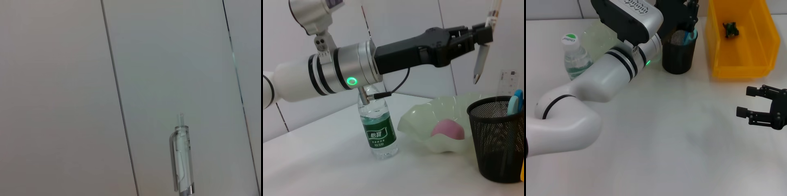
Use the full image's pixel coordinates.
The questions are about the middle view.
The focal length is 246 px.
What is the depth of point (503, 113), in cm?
38.6
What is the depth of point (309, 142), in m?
0.70
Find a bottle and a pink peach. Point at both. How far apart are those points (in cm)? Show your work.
Bottle: at (378, 132), depth ~ 48.5 cm
Pink peach: at (448, 128), depth ~ 45.8 cm
Offset in the image plane ~ 13.3 cm
Depth offset = 48.5 - 45.8 = 2.7 cm
Total distance = sqrt(offset in the image plane**2 + depth offset**2) = sqrt(13.3**2 + 2.7**2) = 13.6 cm
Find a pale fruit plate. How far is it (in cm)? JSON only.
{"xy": [421, 122], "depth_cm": 57.1}
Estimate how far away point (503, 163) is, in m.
0.34
